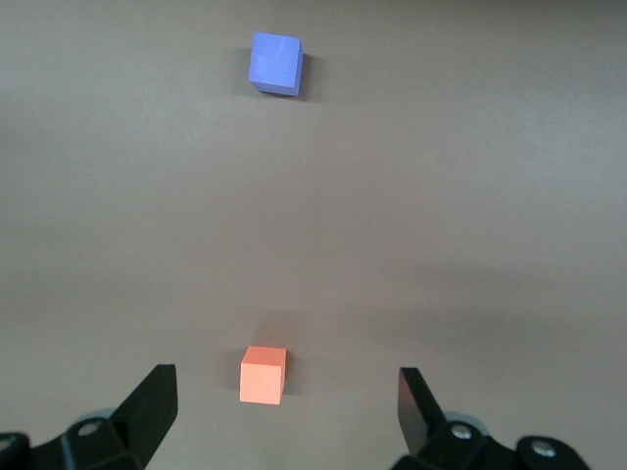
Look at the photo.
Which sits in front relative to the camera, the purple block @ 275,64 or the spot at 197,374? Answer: the purple block @ 275,64
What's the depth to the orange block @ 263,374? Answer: 557 mm
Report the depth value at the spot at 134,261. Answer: 595 mm
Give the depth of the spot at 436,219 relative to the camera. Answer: 568 mm
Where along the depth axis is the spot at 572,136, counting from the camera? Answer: 540 mm
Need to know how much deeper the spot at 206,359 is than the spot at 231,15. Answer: 92 mm
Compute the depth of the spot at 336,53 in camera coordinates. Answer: 532 mm
